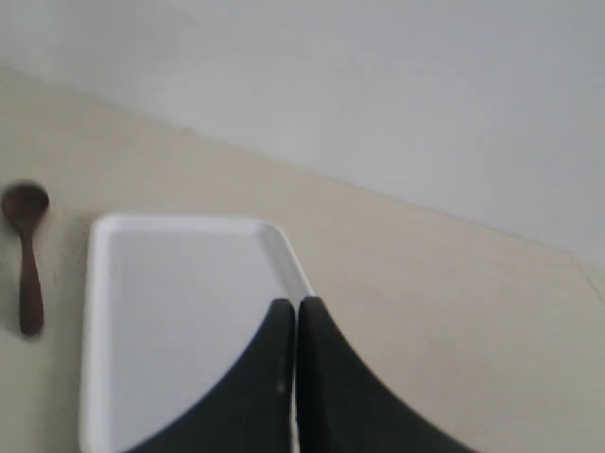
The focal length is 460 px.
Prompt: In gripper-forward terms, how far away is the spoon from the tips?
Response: The spoon lies ahead of the gripper tips, along the gripper axis, by 32.2 centimeters.

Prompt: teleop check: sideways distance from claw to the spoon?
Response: The left/right gap between the gripper fingers and the spoon measures 25.7 centimeters to the left.

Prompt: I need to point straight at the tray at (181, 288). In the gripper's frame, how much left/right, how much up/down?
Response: The sideways and vertical offset from the gripper's axis to the tray at (181, 288) is 10.4 centimeters to the left and 14.5 centimeters down.

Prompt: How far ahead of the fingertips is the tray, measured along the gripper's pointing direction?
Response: Ignoring sideways offset, the tray is ahead of the fingertips along the gripper's axis by 27.1 centimeters.

